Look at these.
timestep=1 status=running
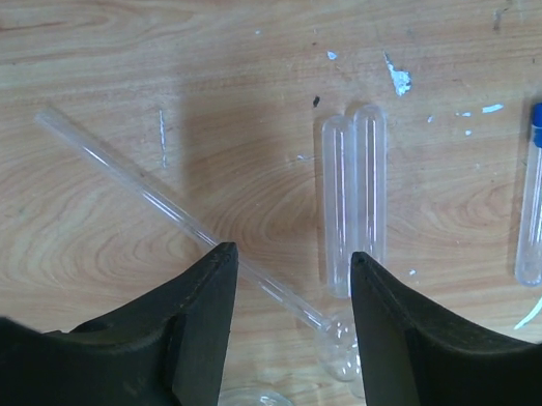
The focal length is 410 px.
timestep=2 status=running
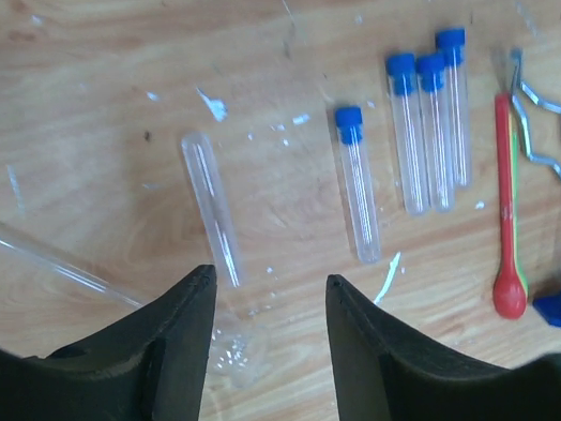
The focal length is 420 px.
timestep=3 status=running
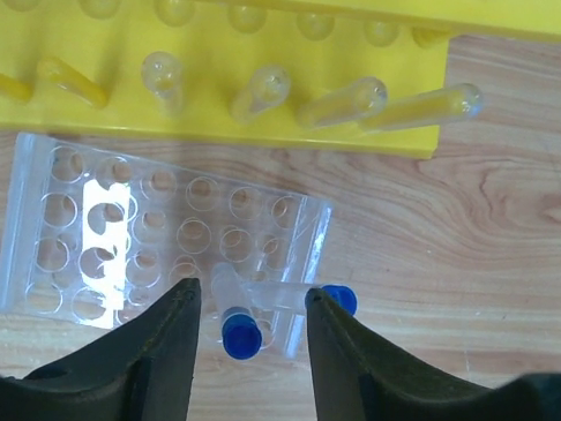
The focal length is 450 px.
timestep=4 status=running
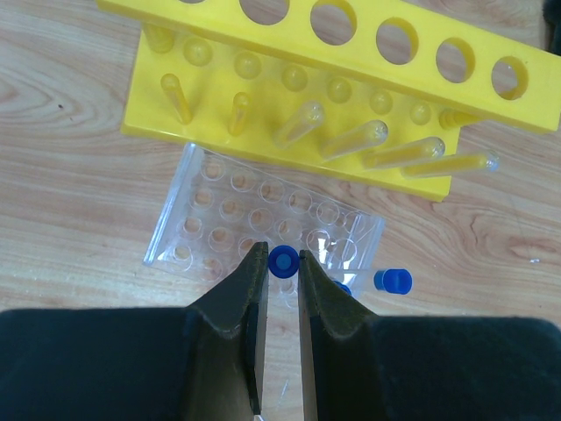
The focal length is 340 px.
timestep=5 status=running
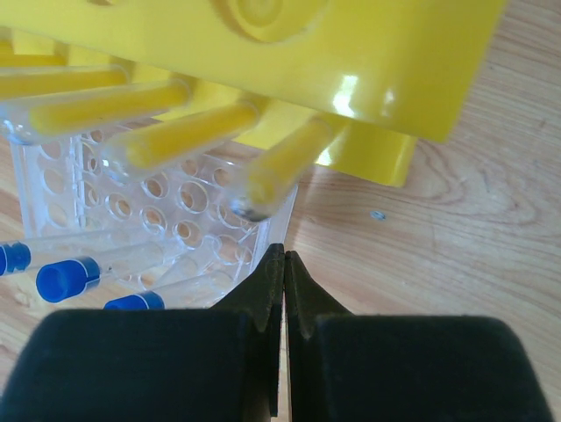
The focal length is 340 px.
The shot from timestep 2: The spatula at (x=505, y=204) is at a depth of 0.255 m.
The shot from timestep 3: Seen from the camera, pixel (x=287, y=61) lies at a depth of 0.211 m.
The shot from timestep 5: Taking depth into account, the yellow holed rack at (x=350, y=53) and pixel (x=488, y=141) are 0.106 m apart.
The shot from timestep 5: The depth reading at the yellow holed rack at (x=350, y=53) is 0.052 m.
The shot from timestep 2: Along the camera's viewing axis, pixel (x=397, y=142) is 0.225 m out.
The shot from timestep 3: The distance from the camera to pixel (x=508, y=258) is 0.262 m.
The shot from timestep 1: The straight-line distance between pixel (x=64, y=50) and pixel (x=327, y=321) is 0.154 m.
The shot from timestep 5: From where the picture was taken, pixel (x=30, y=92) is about 0.119 m away.
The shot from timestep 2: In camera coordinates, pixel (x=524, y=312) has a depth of 0.270 m.
